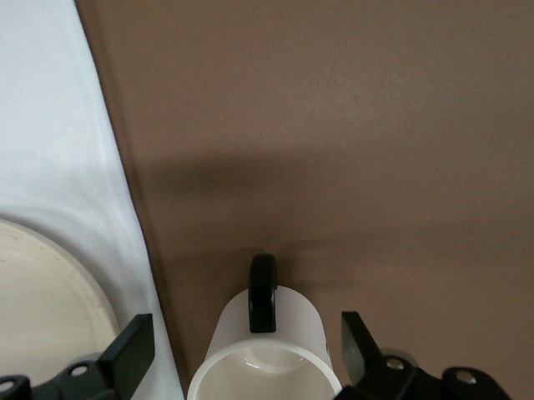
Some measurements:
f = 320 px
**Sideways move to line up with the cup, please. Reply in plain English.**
From here, 31 mm to the right.

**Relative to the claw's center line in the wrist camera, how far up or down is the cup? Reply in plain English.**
Shift 89 mm down to line up.

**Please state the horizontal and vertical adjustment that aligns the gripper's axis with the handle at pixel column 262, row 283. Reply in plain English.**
Approximately 7 mm to the right and 6 mm up.

